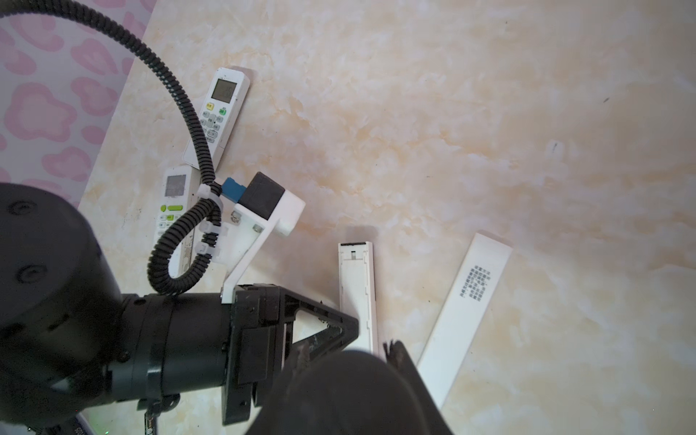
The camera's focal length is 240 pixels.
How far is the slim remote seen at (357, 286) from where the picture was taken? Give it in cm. The depth is 21.5 centimetres.
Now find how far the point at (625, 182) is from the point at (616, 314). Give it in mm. Roughly 91 millimetres.
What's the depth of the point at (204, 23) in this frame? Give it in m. 0.383 metres from the camera.
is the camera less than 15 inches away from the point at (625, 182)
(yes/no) Yes
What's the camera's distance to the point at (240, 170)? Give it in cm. Approximately 31.3 centimetres.
